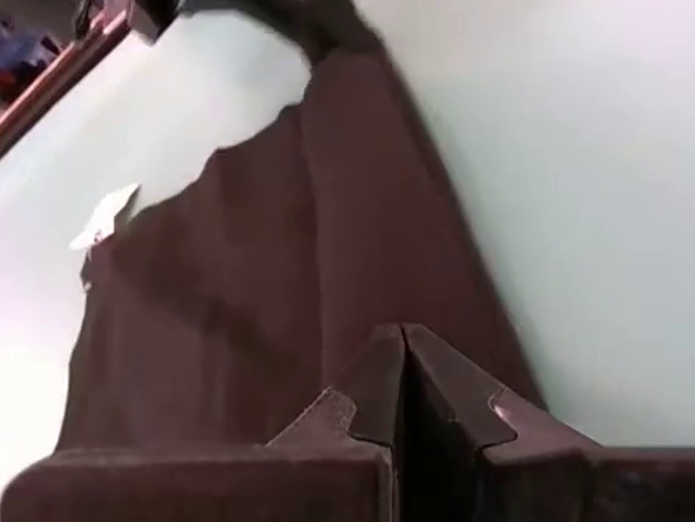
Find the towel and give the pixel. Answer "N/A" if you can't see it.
(274, 274)
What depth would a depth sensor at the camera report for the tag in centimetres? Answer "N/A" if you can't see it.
35.3
